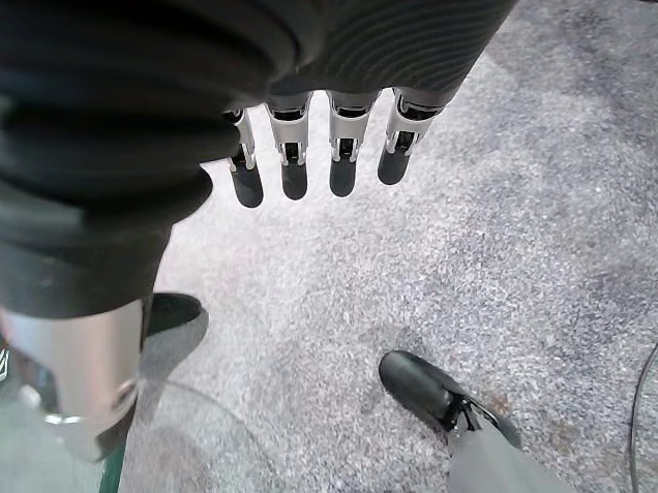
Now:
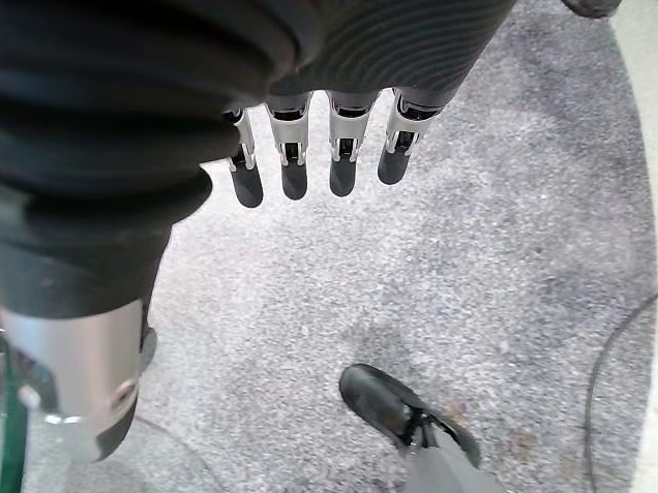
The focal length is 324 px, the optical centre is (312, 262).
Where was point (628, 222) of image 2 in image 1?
out of view
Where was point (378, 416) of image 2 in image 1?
[418, 399]
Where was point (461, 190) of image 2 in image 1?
[510, 183]
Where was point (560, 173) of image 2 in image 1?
[616, 165]
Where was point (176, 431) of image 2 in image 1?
[224, 402]
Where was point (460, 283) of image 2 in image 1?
[506, 276]
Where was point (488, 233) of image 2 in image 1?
[538, 226]
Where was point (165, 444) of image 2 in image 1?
[214, 414]
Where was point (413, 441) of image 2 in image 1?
[454, 425]
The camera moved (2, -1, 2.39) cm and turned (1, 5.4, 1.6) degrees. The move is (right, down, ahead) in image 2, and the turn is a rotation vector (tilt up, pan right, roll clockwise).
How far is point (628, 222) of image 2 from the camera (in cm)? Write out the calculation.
In image 1: out of view, so can't triangulate
Depth by eye ≈ 49.6 cm
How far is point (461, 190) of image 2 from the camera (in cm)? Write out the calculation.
In image 1: (510, 183)
Lens distortion: small
With the camera's turn undone = (510, 183) rotated by (-1, -5.4, -1.6) degrees = (468, 188)
Disparity in x = 468 − 461 = 7 px, too small to triangulate
Depth by eye ≈ 55.7 cm
